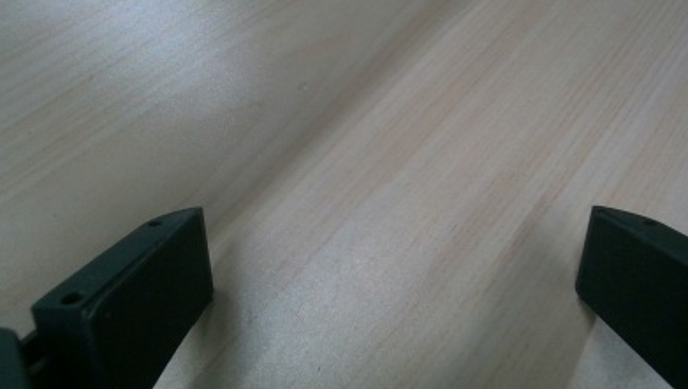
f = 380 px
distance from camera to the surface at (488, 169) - 13.3 cm.
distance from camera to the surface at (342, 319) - 11.5 cm.
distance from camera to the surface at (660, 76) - 15.0 cm.
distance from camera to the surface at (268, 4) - 17.5 cm.
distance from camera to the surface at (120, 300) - 6.8 cm.
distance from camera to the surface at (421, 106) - 14.6 cm.
